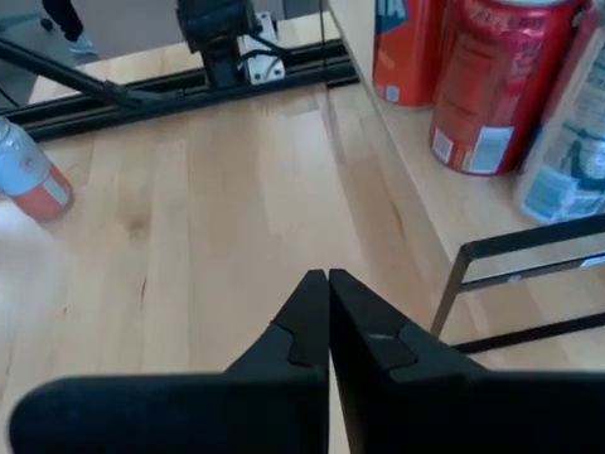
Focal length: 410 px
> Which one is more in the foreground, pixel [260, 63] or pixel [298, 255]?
pixel [298, 255]
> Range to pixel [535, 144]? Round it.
24 centimeters
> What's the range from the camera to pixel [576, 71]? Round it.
20 centimeters
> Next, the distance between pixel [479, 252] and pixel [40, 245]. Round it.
50 centimeters
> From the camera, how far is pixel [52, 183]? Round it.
48 centimeters
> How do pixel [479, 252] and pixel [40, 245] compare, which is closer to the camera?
pixel [479, 252]
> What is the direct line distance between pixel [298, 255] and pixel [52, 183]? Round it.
31 centimeters
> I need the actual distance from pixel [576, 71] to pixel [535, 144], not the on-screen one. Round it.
5 centimeters
